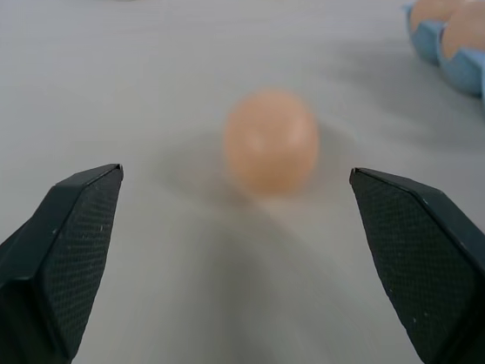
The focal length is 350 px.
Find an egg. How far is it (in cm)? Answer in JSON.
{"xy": [271, 141], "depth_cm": 14.1}
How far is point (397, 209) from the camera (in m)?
0.079
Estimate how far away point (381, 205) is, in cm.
8.6
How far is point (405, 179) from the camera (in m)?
0.086
